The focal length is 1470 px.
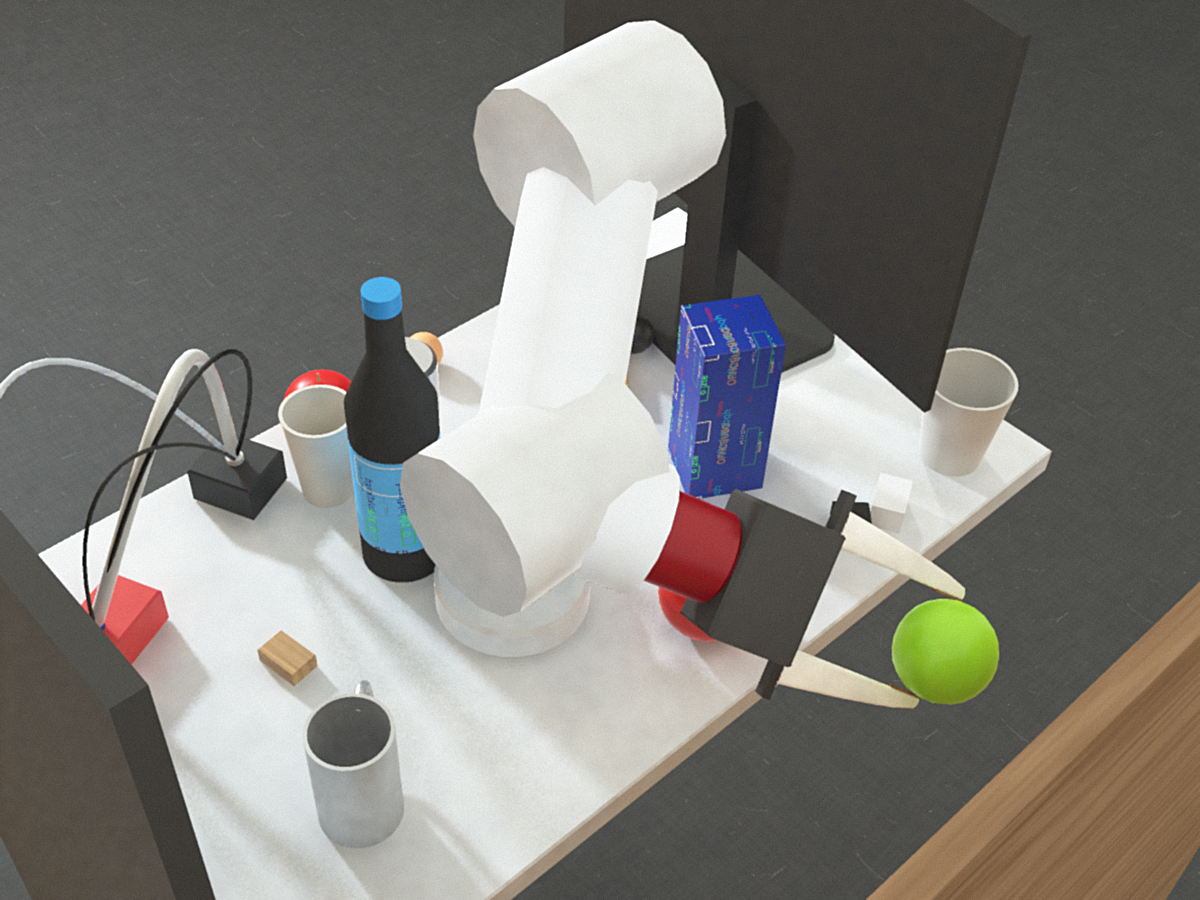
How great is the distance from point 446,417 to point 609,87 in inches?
25.76

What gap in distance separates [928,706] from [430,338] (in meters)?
0.99

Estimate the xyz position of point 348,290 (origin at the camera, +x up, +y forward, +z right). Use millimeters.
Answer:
(289, 2673, -456)

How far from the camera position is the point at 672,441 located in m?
1.40

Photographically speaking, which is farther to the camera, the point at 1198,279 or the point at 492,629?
the point at 1198,279

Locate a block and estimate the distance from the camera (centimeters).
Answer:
(890, 502), 135.0 centimeters

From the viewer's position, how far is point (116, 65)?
10.423 feet

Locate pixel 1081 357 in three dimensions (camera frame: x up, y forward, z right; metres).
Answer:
(0.164, 2.612, 0.853)

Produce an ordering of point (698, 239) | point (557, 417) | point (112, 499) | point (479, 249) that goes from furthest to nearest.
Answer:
point (479, 249) > point (112, 499) > point (698, 239) > point (557, 417)

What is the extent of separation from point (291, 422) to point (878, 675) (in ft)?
3.59

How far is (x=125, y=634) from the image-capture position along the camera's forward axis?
3.948 ft

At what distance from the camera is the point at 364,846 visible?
111.7 cm

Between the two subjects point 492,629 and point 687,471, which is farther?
point 687,471

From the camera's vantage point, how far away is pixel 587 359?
81.0 cm

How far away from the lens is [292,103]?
3.10 meters

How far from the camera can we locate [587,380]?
2.649ft

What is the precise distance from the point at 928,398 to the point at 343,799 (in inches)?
24.09

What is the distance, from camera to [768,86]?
1333mm
